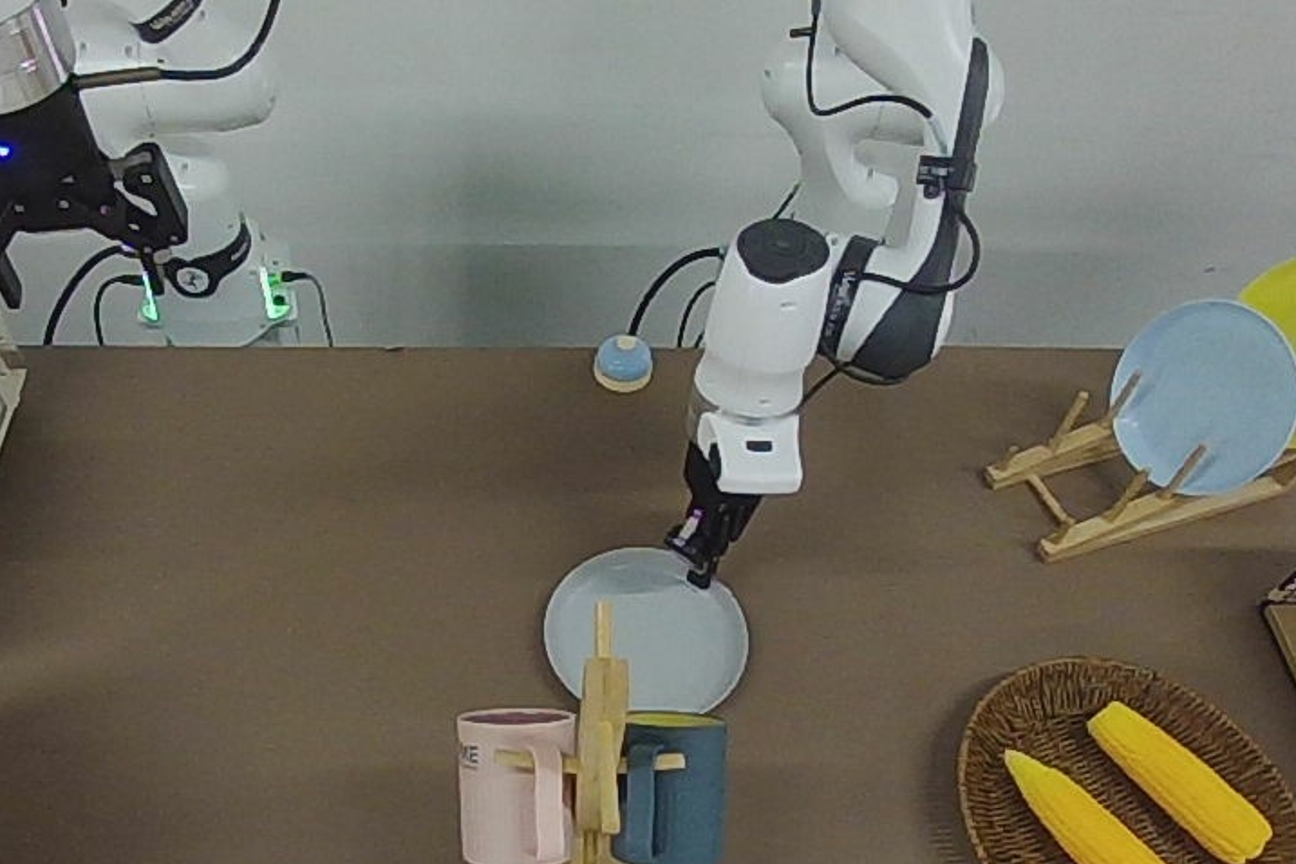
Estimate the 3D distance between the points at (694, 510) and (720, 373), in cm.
14.4
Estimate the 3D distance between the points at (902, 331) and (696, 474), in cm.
20.1
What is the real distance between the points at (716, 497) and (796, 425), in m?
0.10
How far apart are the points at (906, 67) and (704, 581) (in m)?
0.46
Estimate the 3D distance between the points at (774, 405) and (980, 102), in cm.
27.0
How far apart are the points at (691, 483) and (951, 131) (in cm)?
33.8
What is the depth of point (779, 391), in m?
0.87
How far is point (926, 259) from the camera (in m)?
0.86
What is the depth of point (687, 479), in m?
0.96
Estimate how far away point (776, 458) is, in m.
0.87
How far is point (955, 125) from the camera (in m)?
0.83
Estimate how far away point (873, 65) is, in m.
0.85
